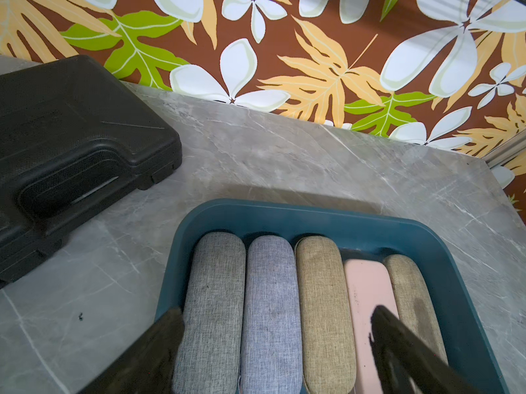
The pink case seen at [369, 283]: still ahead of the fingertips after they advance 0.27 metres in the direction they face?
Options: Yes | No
No
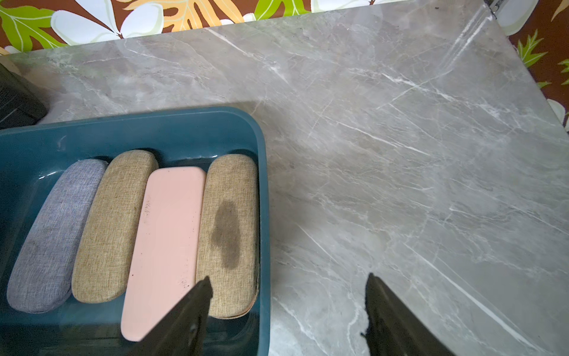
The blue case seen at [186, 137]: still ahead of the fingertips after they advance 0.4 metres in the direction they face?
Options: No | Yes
No
